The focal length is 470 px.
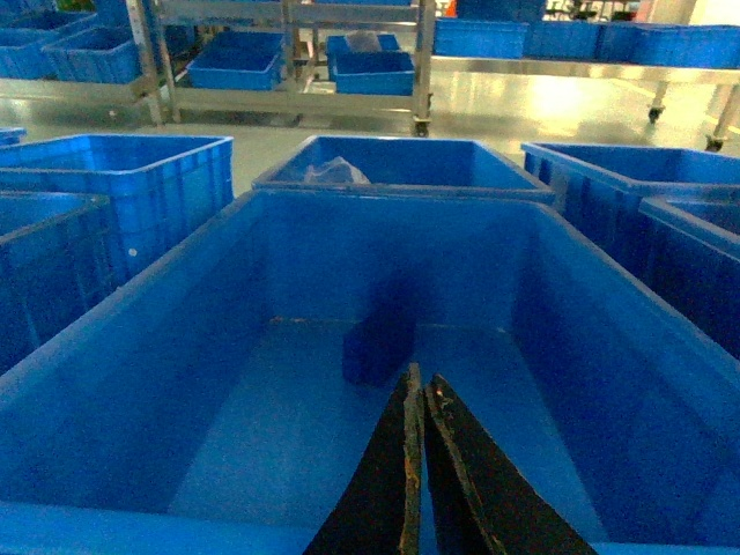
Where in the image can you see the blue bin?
[397,202]

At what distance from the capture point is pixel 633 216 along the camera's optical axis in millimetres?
536

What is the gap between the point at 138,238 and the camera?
2.016 feet

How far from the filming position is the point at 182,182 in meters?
0.72

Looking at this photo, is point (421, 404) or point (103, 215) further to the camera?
point (103, 215)

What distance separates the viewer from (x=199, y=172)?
0.80 m

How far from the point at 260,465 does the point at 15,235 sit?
0.872 ft

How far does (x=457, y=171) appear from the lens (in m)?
0.95

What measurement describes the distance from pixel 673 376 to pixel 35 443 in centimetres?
30.2

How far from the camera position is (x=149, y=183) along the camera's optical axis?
617 mm

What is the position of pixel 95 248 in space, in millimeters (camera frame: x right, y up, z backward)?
(-286, 40, -463)

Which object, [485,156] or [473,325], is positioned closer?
[473,325]

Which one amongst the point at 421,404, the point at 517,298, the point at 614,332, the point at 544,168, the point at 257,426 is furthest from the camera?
the point at 544,168

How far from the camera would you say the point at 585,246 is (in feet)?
1.20

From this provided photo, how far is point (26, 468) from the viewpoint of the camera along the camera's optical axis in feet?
0.60

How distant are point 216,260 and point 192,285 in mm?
52

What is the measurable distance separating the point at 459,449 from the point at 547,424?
0.37m

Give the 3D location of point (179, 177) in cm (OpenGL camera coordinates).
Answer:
(-30.9, 17.1, -71.3)
